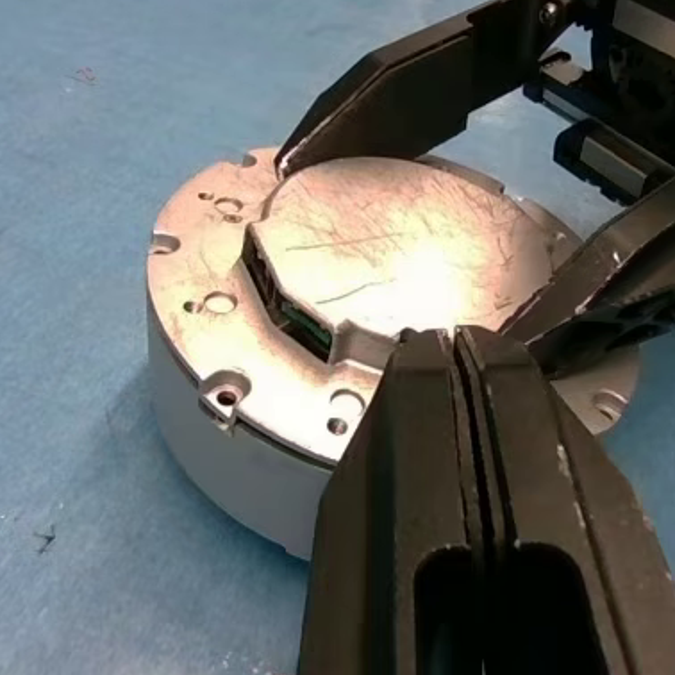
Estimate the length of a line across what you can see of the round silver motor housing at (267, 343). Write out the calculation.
Real size ≈ 7.1 cm
Endpoints: (173, 453), (428, 159)
Size in pixels = √((428 - 173)² + (453 - 159)²) = 389 px
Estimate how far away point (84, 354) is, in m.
0.149
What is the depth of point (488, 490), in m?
0.066
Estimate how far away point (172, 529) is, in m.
0.122
